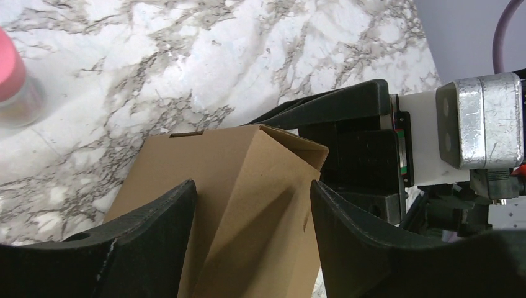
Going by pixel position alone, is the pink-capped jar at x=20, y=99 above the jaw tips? yes
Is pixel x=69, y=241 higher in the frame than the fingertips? no
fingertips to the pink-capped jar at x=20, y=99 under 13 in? yes
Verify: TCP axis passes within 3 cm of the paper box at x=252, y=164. yes
